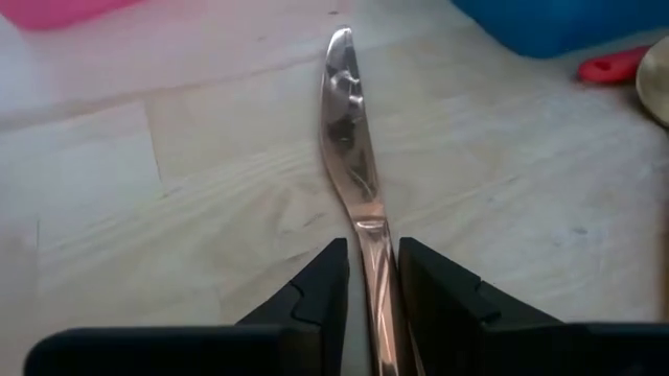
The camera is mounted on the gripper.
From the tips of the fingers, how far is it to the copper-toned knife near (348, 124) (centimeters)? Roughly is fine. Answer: 4
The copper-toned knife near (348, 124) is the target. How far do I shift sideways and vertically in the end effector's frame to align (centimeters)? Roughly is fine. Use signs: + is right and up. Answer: (-1, 4)
